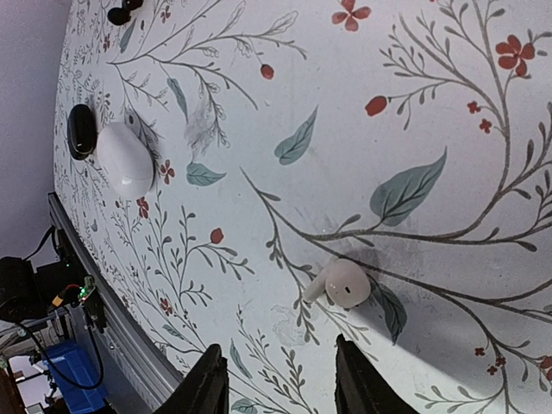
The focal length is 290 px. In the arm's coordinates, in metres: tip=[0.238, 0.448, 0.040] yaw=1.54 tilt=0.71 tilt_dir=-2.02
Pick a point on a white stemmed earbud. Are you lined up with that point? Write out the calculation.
White stemmed earbud: at (341, 283)
Going straight down, the gripper lands at: (324, 318)
Gap right in the image ≈ 0.011 m
Gap up in the image ≈ 0.024 m
Image right, in the arm's axes = (cos(yaw), sin(yaw)) = (cos(1.54), sin(1.54)) = (0.031, 1.000)
Image up, in the arm's axes = (-sin(yaw), cos(yaw)) = (-1.000, 0.031)
Move = gap right * image right + gap up * image up = 0.011 * (0.031, 1.000) + 0.024 * (-1.000, 0.031) = (-0.024, 0.012) m
Target = tip + move = (0.238, 0.448) + (-0.024, 0.012) = (0.214, 0.460) m
Length of the move = sqrt((-0.024)^2 + 0.012^2) = 0.027 m
Lined up (within 0.02 m)? 0.027 >= 0.02, so no
